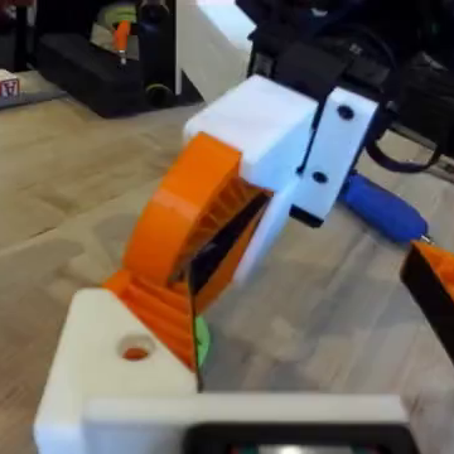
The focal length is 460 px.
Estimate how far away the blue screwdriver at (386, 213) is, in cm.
55.4
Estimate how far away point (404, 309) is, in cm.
46.2
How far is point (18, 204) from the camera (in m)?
0.444
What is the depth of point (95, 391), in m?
0.102
